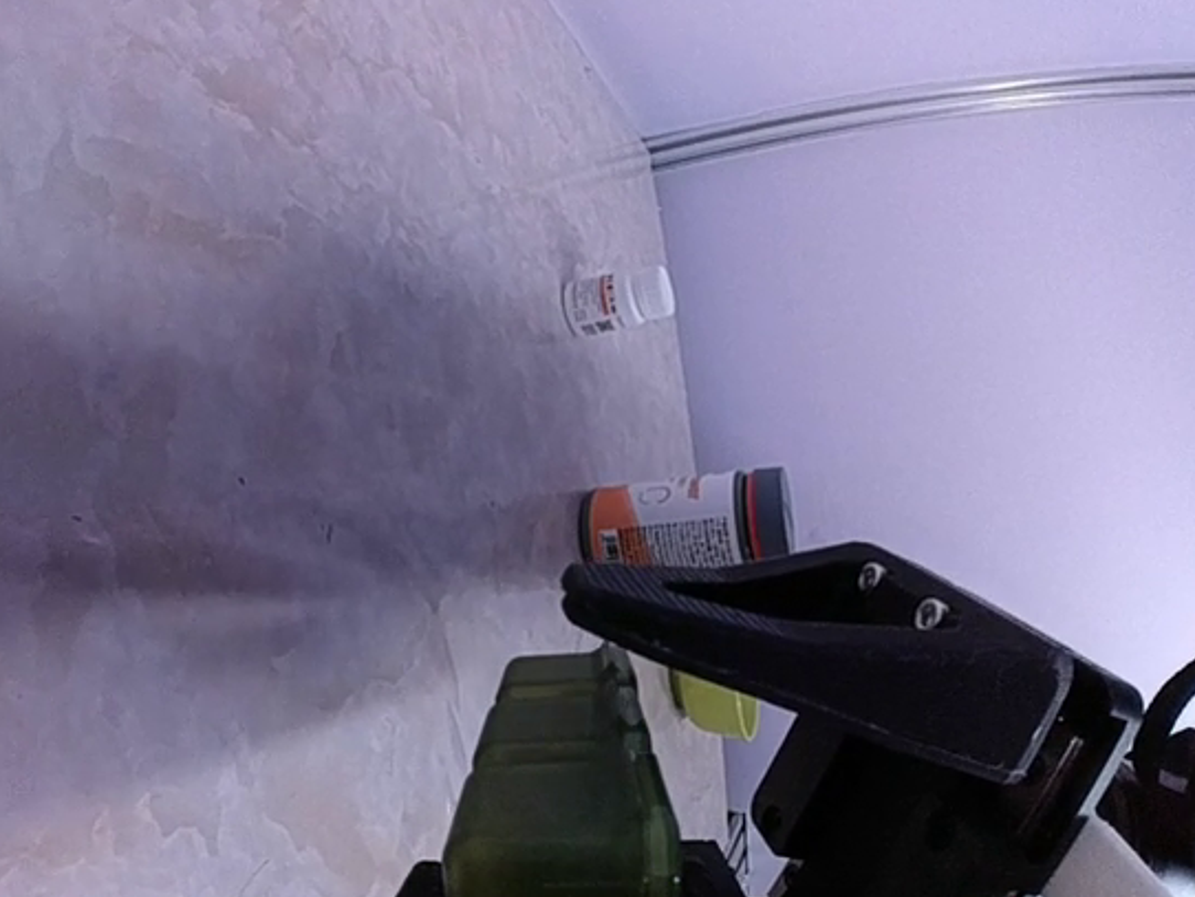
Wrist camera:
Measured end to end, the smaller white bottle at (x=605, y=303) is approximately 6.1 centimetres.
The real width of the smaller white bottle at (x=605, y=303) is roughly 3.3 centimetres.
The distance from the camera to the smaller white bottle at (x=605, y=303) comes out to 43.0 centimetres.
